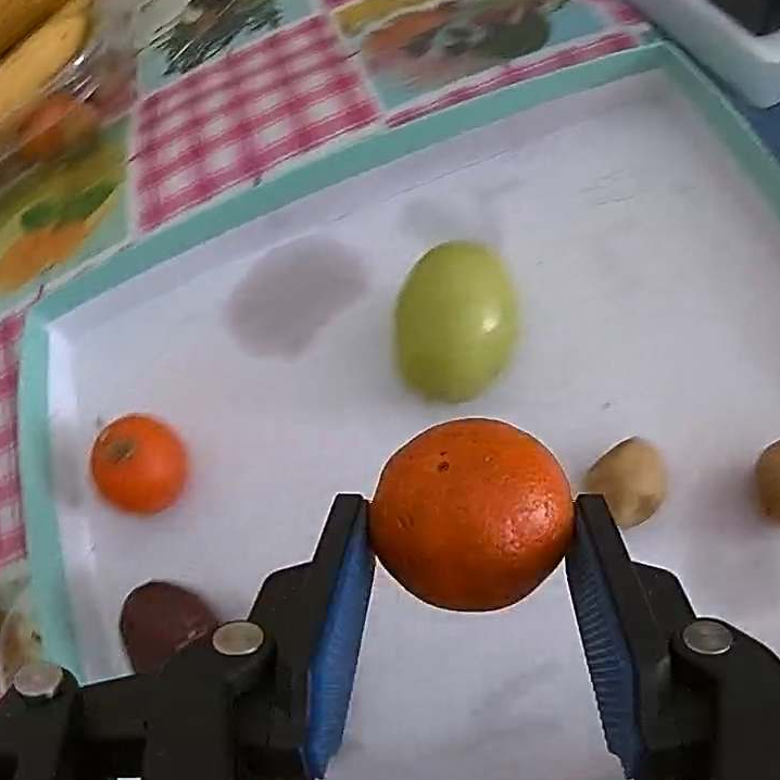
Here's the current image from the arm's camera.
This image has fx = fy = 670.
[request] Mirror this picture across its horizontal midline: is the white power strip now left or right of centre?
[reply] right
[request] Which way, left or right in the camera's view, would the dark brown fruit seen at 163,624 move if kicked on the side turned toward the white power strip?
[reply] left
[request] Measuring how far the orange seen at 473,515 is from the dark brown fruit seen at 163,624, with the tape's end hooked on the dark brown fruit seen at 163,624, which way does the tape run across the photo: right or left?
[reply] right
